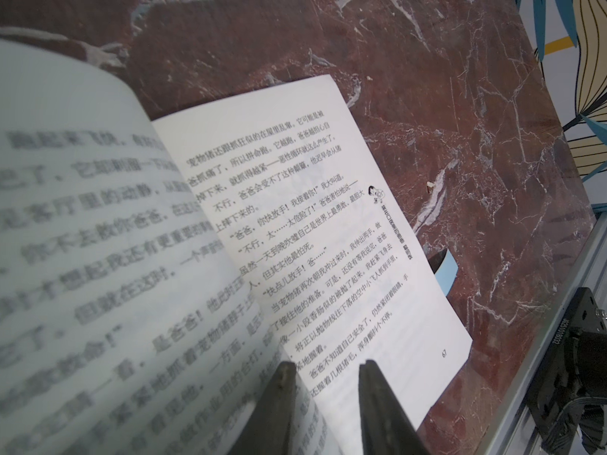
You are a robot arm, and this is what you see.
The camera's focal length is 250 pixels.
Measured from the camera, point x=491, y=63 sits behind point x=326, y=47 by 11cm.
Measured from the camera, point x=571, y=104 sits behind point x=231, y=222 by 27cm.
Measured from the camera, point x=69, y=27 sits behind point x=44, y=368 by 6cm.
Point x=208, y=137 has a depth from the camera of 14cm.
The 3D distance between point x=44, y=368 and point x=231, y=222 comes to 8cm.
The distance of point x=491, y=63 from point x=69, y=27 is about 41cm.
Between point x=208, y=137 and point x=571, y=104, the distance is 60cm.
